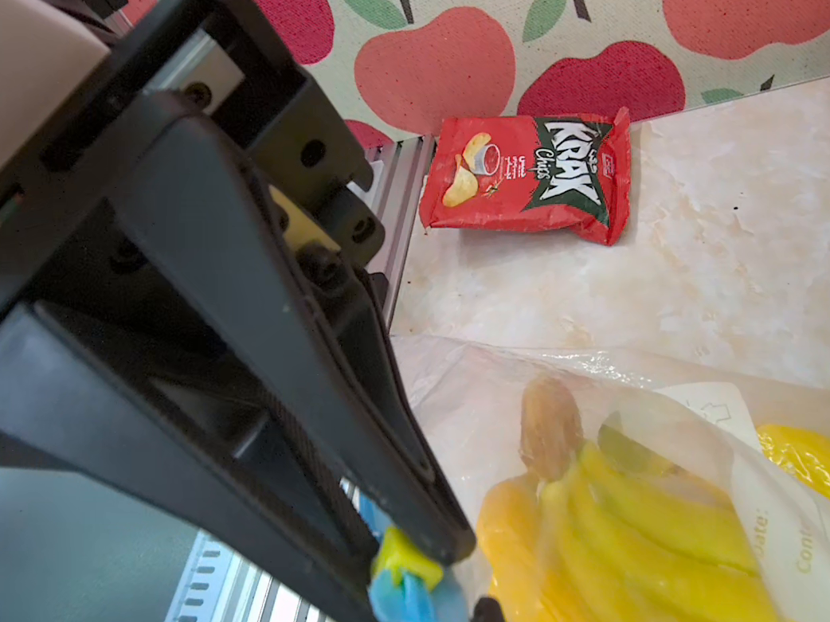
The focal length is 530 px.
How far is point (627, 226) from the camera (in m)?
0.469
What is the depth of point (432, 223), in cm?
48.9
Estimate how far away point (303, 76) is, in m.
0.108
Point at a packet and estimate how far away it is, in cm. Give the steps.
Location: (522, 173)
Edges: (430, 167), (630, 177)
Apparent size = sqrt((630 - 430)^2 + (177 - 167)^2) = 200 px
Physical size: about 19.0 cm
Depth = focal length * physical size / apparent size = 530 * 19.0 / 200 = 50.4 cm
